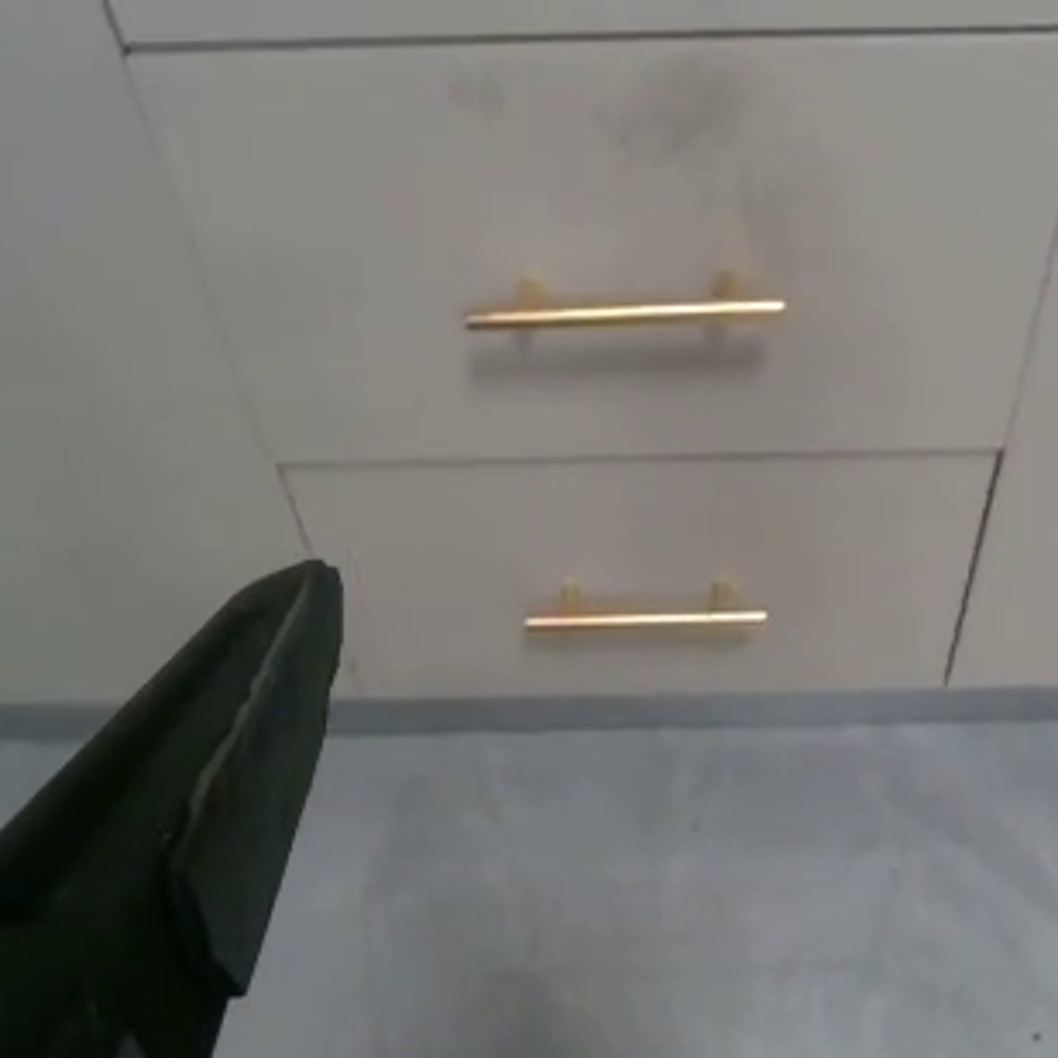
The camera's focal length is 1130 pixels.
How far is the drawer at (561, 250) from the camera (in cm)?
51.8
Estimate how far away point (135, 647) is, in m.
0.722
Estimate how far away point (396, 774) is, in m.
0.843
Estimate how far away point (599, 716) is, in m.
0.866
